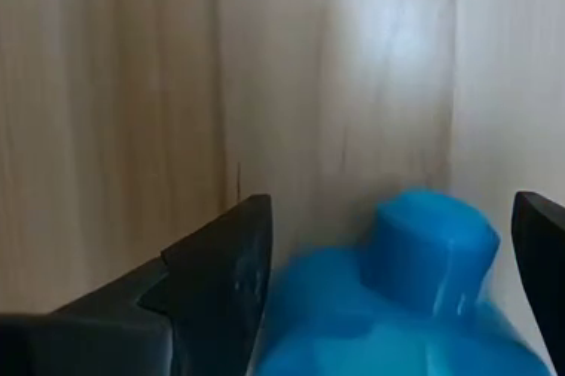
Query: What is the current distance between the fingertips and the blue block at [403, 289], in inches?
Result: 0.6
